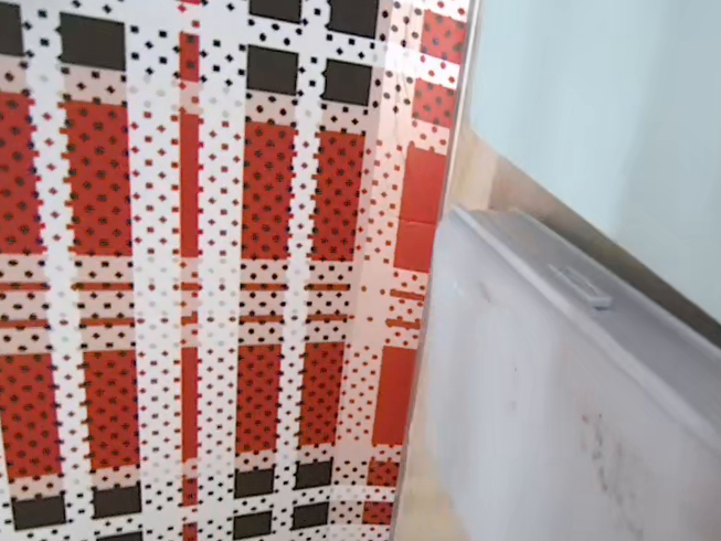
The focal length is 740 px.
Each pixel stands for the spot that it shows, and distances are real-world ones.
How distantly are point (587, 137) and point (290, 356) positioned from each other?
30.6cm

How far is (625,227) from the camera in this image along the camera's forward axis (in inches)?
6.19

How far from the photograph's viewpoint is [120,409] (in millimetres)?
447

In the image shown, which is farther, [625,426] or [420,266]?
[420,266]

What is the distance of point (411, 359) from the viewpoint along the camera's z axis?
46.7cm

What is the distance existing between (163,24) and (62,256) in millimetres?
111

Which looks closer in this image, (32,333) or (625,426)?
(625,426)

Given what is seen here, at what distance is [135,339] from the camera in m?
0.433

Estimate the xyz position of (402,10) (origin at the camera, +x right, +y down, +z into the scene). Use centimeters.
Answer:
(2.5, -11.6, 39.1)

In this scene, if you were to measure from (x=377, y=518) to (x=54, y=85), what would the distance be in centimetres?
29.2

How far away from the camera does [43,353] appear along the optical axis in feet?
1.397

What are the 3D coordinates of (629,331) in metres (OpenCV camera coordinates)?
(0.051, 0.010, 0.136)

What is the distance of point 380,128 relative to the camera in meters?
0.415

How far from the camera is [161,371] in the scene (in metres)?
0.443

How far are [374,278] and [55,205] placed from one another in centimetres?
14.7

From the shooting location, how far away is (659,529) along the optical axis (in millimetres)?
109

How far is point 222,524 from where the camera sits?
1.614 ft

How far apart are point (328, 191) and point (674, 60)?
290mm

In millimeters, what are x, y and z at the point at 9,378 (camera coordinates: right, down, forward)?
(-156, 52, 428)

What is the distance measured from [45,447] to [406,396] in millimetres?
183
